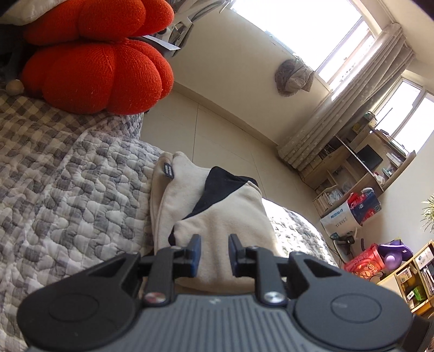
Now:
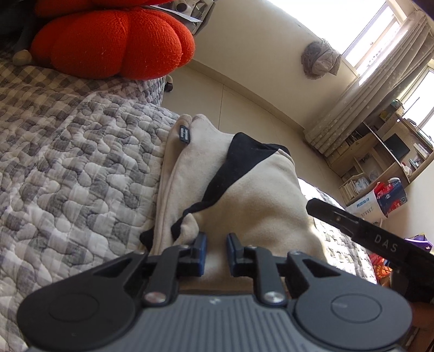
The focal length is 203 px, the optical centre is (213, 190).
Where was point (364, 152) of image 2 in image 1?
[337, 165]
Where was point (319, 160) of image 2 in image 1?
[293, 175]
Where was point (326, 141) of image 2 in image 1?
[299, 156]
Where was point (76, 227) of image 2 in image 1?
[87, 257]
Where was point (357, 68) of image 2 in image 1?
[330, 84]
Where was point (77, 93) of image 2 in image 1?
[69, 130]
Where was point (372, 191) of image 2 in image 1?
[345, 202]
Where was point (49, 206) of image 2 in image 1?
[62, 240]
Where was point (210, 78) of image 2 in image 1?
[186, 98]
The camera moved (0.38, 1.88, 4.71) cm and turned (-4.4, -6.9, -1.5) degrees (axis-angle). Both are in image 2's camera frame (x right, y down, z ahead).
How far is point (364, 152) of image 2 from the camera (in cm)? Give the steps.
In image 1: (337, 165)
Lens distortion: too large to triangulate
Estimated depth ≈ 185.6 cm
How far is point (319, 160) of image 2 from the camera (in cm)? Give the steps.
In image 1: (293, 175)
Lens distortion: too large to triangulate
Estimated depth ≈ 201.1 cm
